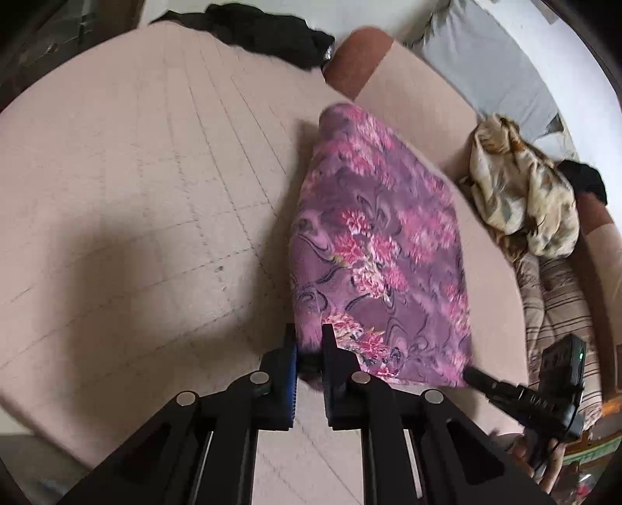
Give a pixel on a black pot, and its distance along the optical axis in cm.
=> not found
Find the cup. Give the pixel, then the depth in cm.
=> cup not visible
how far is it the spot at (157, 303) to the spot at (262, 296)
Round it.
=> 7 cm
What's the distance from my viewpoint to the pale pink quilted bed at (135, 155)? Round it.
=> 16 cm
